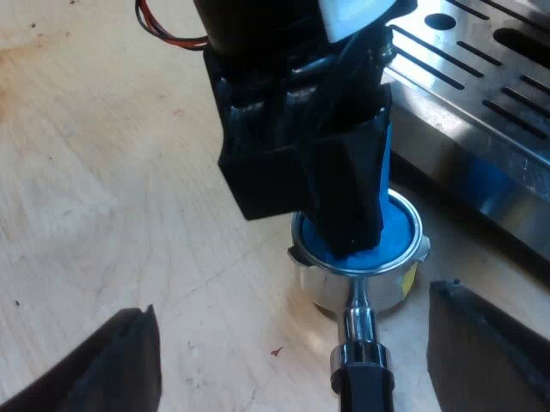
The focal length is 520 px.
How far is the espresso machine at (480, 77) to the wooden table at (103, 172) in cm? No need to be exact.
~22cm.
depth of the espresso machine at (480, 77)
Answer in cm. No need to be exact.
~28cm.
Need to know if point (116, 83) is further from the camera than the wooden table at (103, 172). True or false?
True.
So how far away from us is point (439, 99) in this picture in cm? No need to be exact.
~27cm.
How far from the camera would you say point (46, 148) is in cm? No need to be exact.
~34cm.
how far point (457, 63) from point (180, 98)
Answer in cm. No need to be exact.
~19cm.
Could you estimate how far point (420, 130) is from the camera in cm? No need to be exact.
~27cm.
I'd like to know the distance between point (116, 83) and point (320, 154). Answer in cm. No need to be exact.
~26cm.
